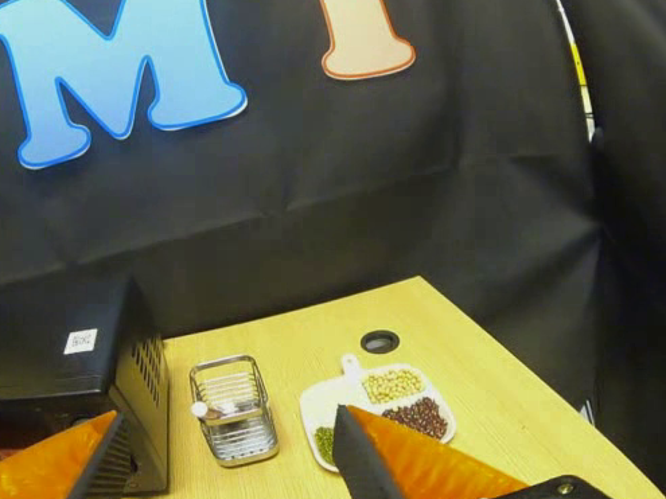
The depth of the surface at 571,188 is 28 in.
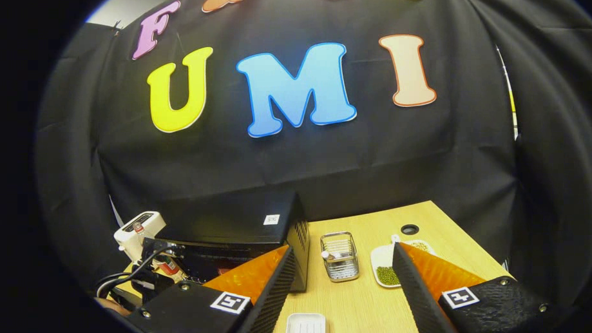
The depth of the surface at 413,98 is 21 in.
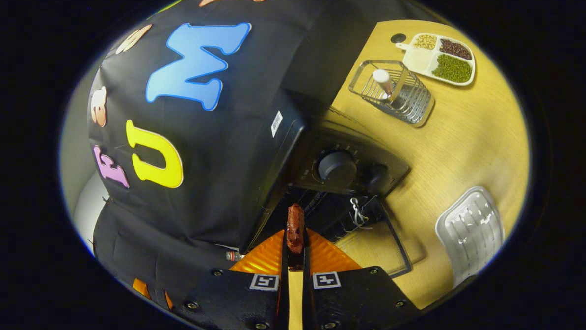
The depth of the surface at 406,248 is 6 in.
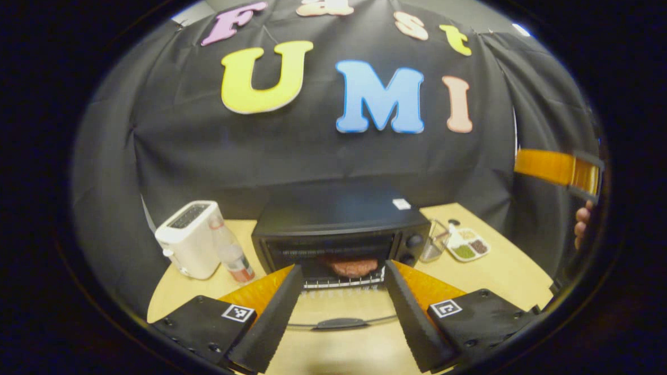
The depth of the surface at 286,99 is 20 in.
